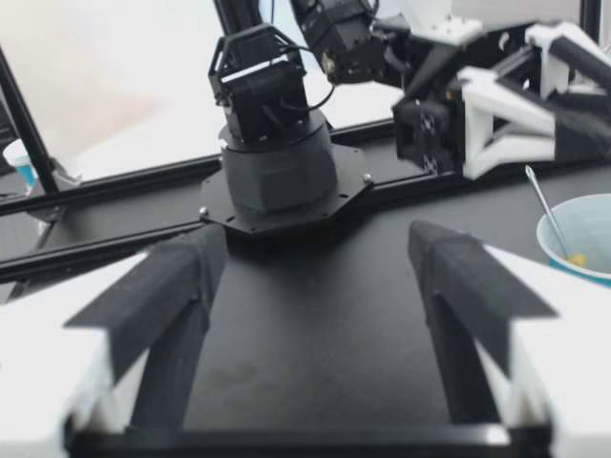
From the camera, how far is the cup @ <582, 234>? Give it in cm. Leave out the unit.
43.3
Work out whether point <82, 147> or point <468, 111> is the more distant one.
point <82, 147>
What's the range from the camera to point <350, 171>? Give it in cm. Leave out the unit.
70.5
